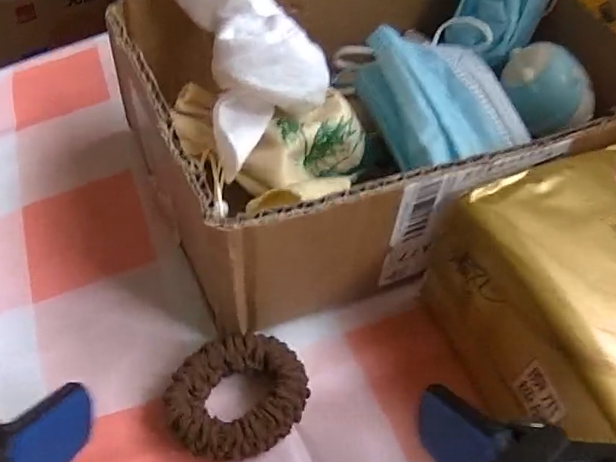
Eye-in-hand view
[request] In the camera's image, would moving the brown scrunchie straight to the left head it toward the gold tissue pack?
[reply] no
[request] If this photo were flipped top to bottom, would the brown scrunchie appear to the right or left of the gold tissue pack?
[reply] left
